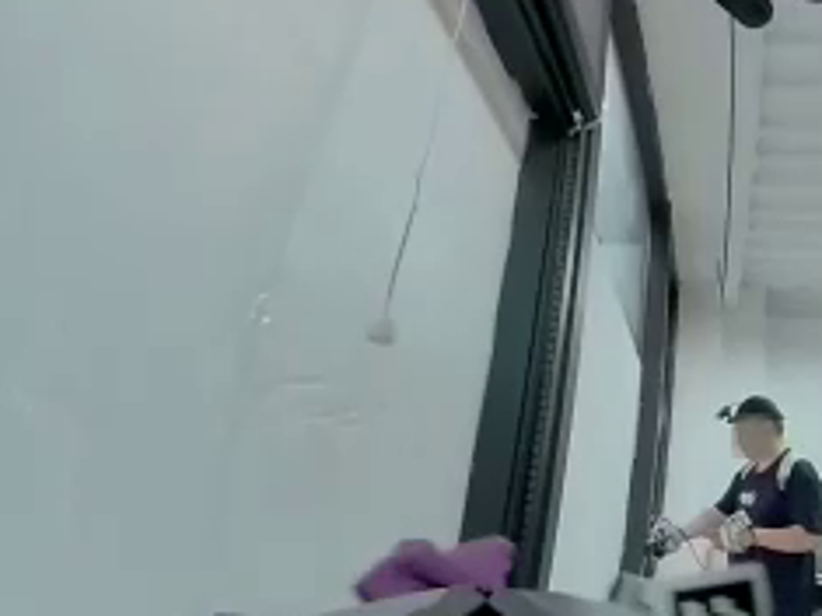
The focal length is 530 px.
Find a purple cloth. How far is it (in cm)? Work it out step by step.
Location: (417, 568)
Edges: (370, 572), (513, 559)
Size in pixels = √((513 - 370)² + (572 - 559)²) = 144 px
Actual size ≈ 8.7 cm
Distance = focal length × actual size / size in pixels = 530 × 8.7 / 144 = 32.0 cm
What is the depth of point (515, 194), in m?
0.79
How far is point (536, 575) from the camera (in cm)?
62.9
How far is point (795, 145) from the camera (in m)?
2.68
